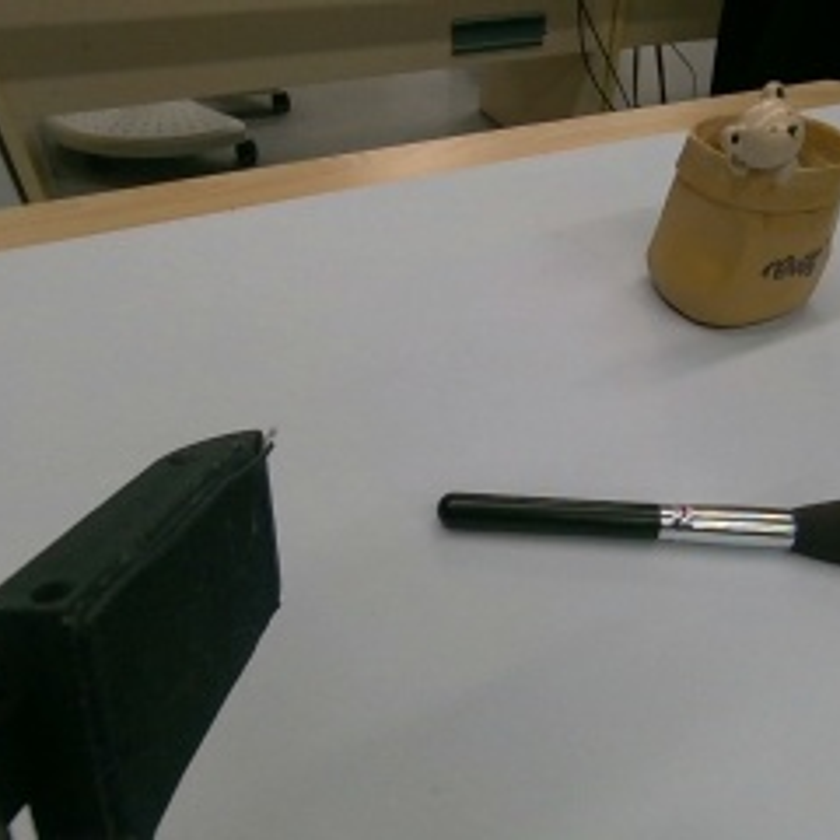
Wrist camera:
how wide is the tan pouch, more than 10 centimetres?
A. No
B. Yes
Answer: A.
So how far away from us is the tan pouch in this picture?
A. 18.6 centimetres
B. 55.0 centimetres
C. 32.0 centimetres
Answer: C.
